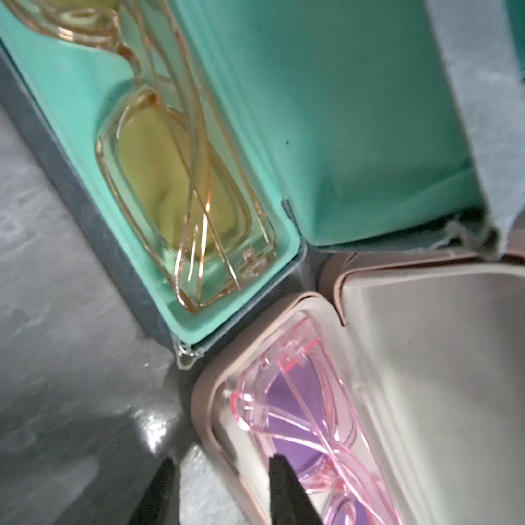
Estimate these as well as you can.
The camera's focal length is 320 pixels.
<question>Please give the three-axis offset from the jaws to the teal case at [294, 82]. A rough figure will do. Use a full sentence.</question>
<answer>Expressed in the hand's own frame, the displacement to the teal case is 1 inch to the right, 4 inches up and 1 inch forward.</answer>
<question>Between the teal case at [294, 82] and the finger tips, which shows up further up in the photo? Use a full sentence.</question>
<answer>In the photo, the teal case at [294, 82] appears further up.</answer>
